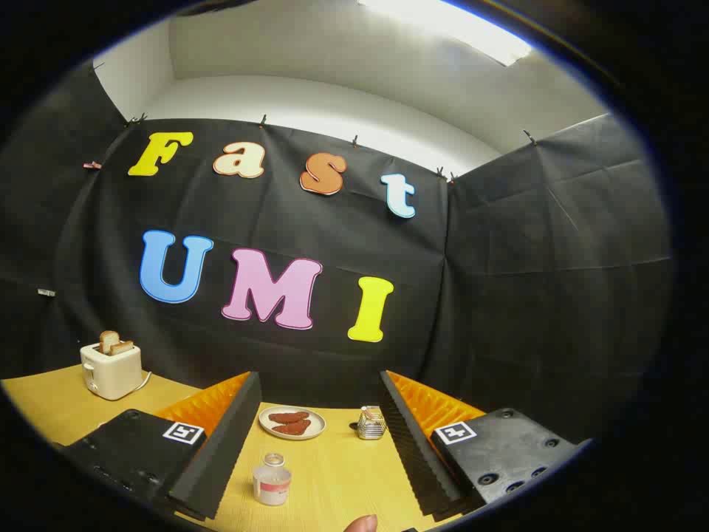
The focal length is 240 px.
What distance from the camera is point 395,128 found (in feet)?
4.761

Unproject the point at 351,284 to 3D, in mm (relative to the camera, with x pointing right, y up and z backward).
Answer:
(-9, -85, -958)

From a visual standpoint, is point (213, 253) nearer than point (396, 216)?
Yes

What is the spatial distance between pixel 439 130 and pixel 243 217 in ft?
5.773

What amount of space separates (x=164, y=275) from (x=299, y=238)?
1.907ft

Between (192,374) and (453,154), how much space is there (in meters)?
2.168

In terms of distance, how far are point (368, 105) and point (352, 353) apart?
75.30 inches

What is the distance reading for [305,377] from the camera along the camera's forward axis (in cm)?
82.3

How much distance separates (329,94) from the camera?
139.3cm

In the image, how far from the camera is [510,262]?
32.01 inches

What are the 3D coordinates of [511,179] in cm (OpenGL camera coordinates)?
(73.9, 46.0, -87.9)

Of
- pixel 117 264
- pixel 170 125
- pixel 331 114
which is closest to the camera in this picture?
pixel 117 264

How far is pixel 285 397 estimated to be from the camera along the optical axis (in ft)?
2.560

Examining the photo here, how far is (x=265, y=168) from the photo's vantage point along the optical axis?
3.149 ft

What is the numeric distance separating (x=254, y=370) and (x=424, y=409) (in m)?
0.872

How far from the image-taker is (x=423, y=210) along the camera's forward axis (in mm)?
1171

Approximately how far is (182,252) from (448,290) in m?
1.158

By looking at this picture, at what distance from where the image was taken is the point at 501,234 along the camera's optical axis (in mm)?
889

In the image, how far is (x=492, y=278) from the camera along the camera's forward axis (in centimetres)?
87.2

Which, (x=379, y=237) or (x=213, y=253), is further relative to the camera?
(x=379, y=237)

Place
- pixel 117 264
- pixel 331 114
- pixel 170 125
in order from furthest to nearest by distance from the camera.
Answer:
1. pixel 331 114
2. pixel 170 125
3. pixel 117 264

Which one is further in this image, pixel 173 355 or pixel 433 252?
pixel 433 252

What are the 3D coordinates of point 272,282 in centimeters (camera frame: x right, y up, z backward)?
(-30.5, -7.0, -86.2)
